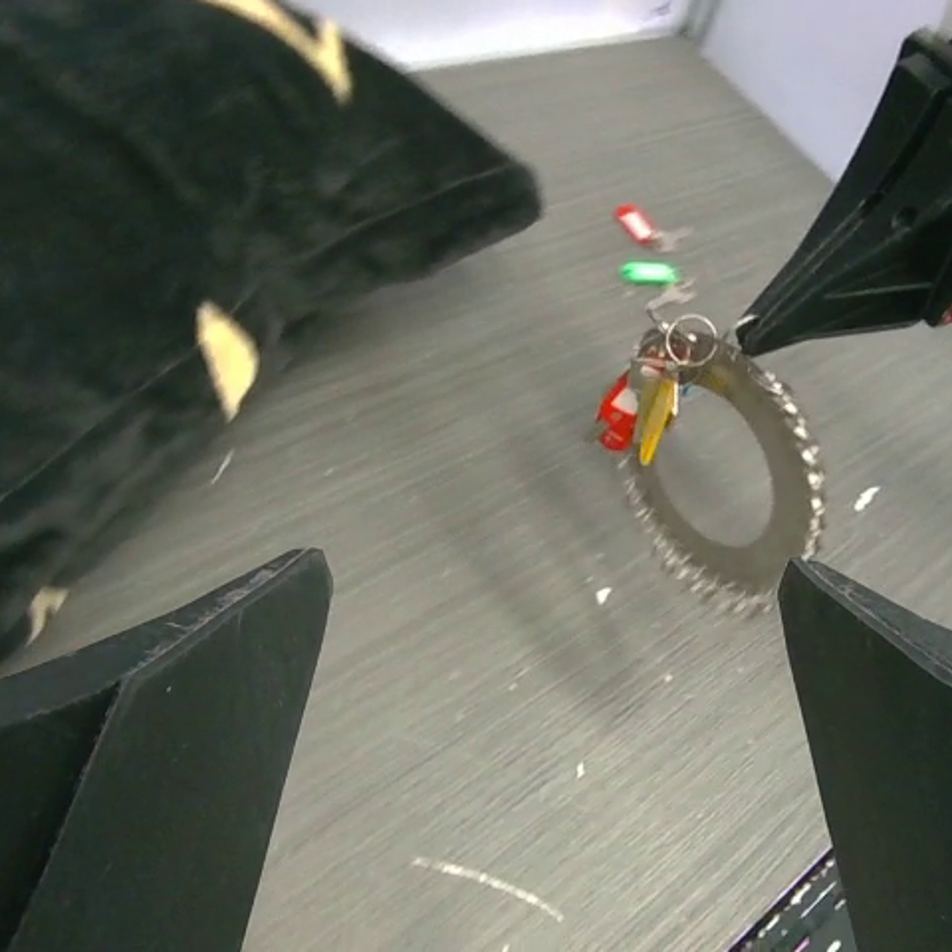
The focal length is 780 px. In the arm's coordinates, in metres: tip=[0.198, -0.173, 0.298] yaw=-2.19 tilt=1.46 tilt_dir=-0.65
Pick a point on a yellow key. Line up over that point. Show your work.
Yellow key: at (657, 419)
Going straight down, the gripper lands at: (402, 821)
Gap right in the picture ≈ 0.091 m
Gap up in the picture ≈ 0.165 m
Picture right, in the arm's axes = (cos(yaw), sin(yaw)) = (cos(-2.19), sin(-2.19)) = (-0.580, -0.814)
Picture up, in the arm's axes = (-sin(yaw), cos(yaw)) = (0.814, -0.580)
Move = gap right × picture right + gap up × picture up = 0.091 × (-0.580, -0.814) + 0.165 × (0.814, -0.580) = (0.082, -0.170) m
New position = tip + move = (0.198, -0.173) + (0.082, -0.170) = (0.280, -0.343) m
Distance to move = √(0.082² + (-0.170)²) = 0.189 m
Lined up before moving (within 0.02 m)? 0.189 ≥ 0.02, so no
